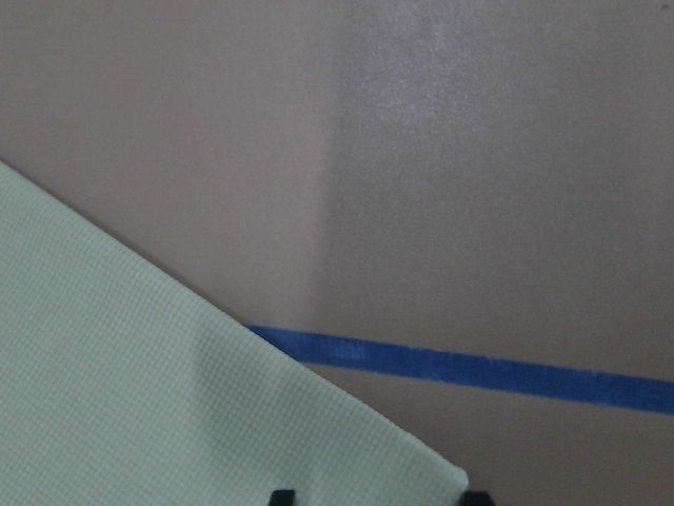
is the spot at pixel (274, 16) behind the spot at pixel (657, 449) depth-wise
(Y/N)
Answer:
Y
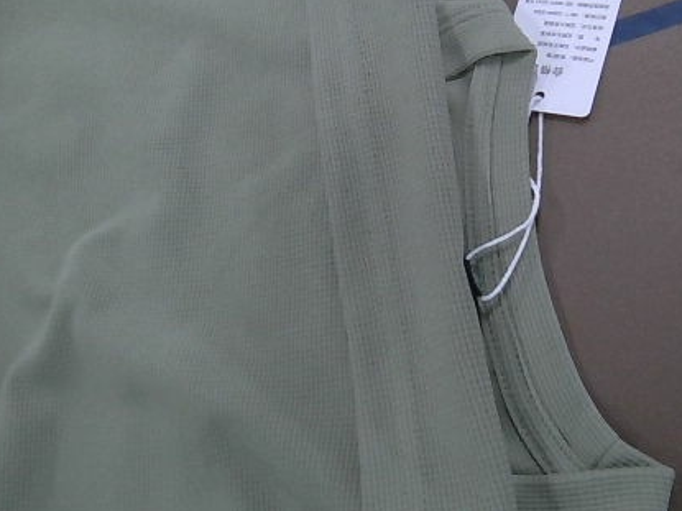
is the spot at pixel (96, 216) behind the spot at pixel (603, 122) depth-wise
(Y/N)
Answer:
Y
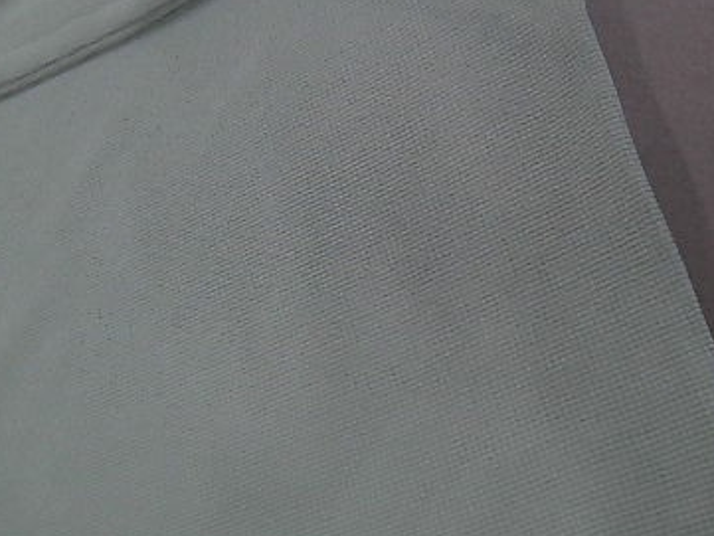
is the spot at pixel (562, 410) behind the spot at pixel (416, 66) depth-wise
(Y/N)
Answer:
N
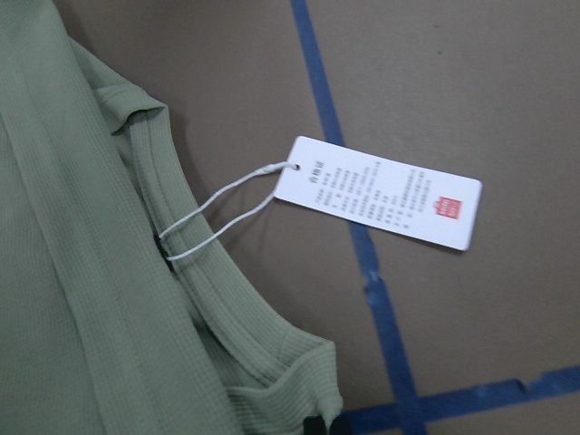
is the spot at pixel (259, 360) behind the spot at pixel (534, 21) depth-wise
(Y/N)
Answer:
N
